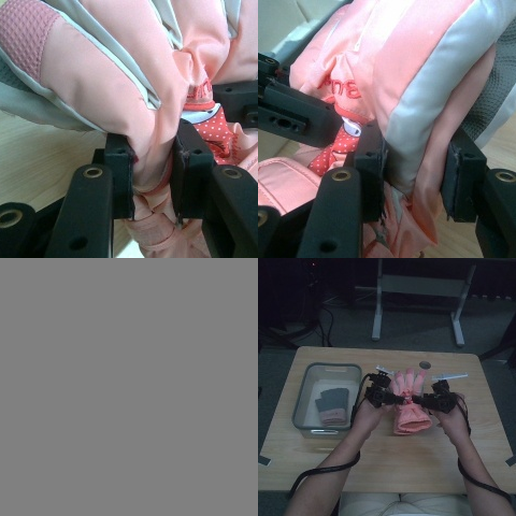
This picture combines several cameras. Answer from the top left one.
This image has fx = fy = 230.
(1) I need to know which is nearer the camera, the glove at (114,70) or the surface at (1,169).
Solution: the glove at (114,70)
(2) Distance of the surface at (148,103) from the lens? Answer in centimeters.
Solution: 8.3 centimeters
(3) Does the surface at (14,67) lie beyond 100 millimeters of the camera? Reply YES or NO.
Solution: NO
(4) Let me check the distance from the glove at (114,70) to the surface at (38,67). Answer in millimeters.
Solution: 23 millimeters
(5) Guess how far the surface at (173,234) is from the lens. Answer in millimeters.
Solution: 97 millimeters
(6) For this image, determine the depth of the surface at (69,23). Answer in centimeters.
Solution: 7.0 centimeters
